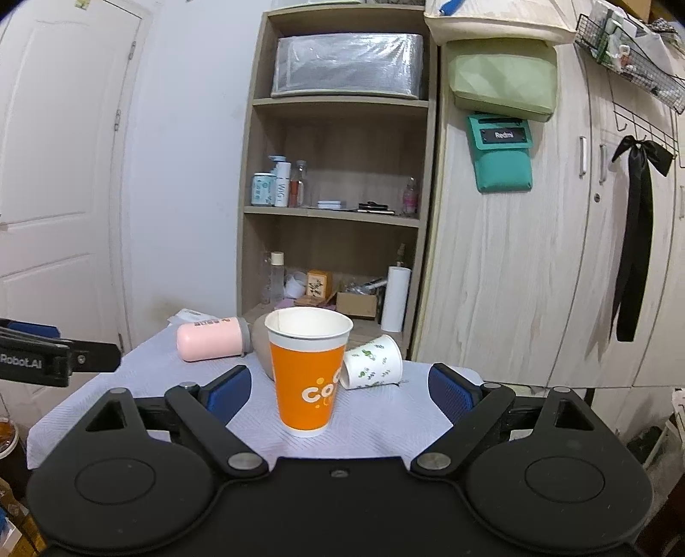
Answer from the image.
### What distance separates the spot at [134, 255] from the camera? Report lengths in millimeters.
1307 millimeters

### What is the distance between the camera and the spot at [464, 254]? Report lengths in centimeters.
65.7 centimeters

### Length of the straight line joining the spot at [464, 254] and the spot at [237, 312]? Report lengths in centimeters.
62.6 centimeters

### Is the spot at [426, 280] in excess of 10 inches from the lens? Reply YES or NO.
YES

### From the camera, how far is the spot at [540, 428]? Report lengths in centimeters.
6.2 centimeters

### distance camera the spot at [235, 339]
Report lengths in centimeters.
47.0 centimeters

